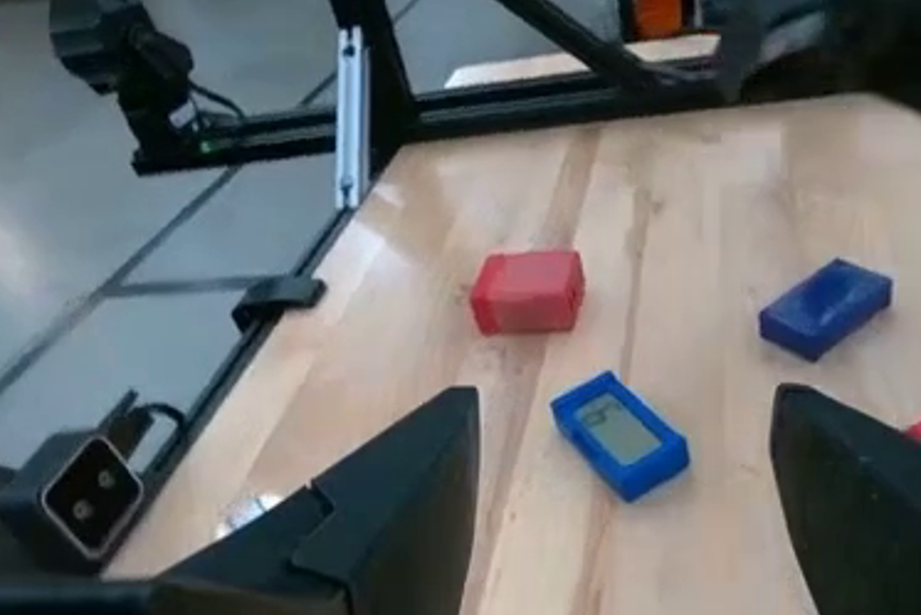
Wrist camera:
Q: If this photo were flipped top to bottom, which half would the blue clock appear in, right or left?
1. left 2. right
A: 2
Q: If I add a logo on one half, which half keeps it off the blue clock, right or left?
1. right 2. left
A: 2
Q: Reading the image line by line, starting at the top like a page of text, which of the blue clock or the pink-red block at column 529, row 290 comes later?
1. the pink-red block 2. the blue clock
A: 2
